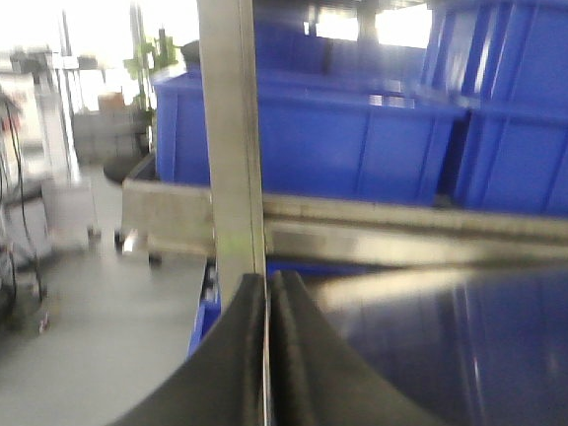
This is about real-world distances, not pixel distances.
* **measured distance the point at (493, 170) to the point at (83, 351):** 1.676 meters
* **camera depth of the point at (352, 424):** 0.064 meters
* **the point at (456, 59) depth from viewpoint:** 0.792 meters
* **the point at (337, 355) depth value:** 0.082 meters
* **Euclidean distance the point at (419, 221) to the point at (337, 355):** 0.641 meters
